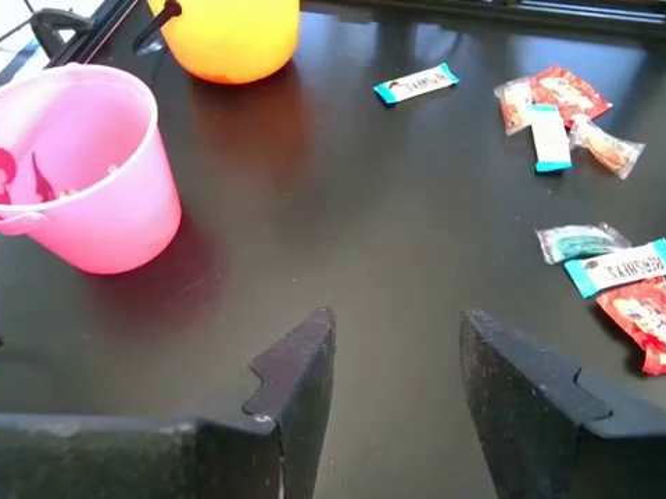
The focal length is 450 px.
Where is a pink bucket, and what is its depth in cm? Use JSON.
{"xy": [57, 171], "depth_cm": 40.0}
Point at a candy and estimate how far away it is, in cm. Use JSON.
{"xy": [644, 307], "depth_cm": 35.7}
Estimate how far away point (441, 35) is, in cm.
56.8
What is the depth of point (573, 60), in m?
0.543
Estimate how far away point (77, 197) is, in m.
0.288
